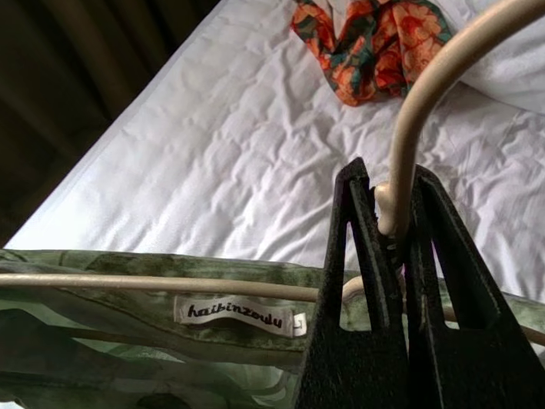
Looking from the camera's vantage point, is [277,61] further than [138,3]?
No

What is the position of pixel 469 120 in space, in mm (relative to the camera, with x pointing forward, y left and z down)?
(848, -354, -152)

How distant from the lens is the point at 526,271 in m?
0.696

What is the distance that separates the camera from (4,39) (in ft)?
5.200

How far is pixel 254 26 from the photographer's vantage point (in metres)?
1.057

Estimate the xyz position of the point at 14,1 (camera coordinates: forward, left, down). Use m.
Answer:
(1.562, 0.745, -0.594)

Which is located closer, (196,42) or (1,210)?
(196,42)

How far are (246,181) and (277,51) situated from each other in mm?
304

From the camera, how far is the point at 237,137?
934 mm

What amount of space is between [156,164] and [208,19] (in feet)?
1.242

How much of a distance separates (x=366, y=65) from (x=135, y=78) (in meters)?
1.093

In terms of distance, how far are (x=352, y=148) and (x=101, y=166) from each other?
0.461 metres

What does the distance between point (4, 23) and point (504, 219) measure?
151.9 cm

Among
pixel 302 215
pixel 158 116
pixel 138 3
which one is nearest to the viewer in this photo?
pixel 302 215

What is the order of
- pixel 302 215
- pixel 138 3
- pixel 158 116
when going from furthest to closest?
pixel 138 3, pixel 158 116, pixel 302 215

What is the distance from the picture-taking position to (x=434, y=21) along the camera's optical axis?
0.843 meters

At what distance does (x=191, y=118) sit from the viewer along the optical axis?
0.976 metres

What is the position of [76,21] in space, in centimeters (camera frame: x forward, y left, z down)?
(151.2, 55.5, -52.6)

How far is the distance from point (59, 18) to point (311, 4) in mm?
863

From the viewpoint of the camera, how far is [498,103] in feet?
2.786

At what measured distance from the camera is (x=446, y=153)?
0.830 meters

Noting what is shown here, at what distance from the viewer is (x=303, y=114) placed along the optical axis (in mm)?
929

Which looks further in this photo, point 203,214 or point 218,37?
point 218,37
